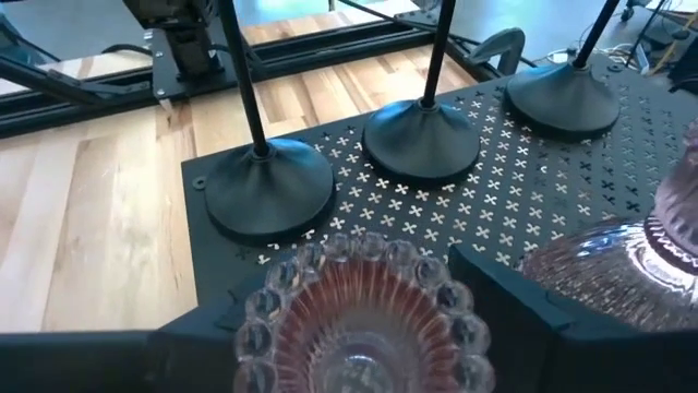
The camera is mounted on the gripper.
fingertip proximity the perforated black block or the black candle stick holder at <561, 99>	The perforated black block
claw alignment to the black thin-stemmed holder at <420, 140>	Right by 3 cm, then up by 2 cm
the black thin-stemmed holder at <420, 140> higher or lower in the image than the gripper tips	Higher
